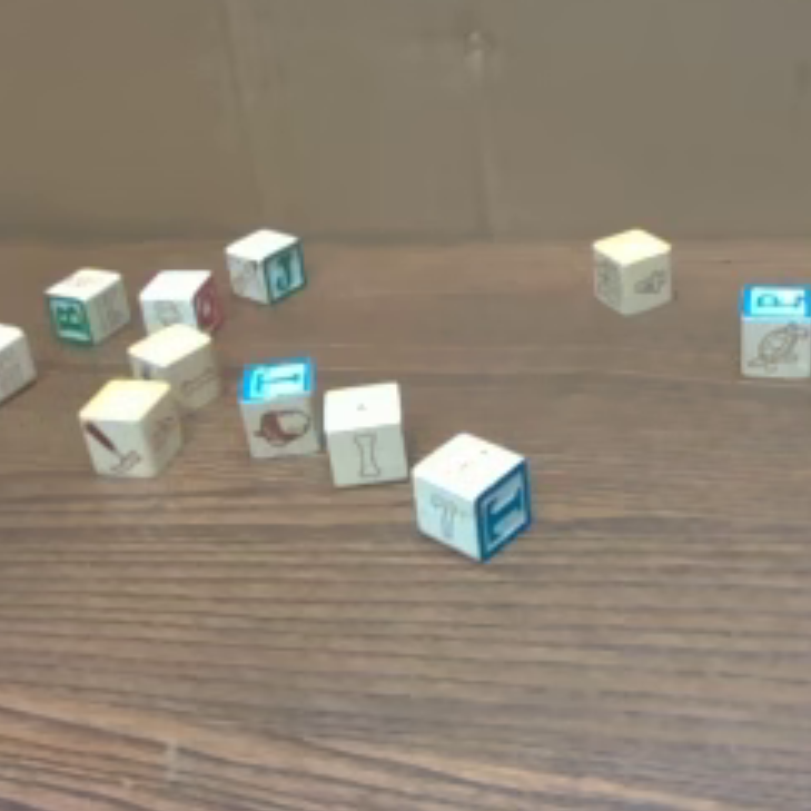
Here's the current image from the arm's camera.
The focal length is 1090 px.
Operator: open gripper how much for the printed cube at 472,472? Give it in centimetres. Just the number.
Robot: 4.1
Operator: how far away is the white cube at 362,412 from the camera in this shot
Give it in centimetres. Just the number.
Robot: 43.7
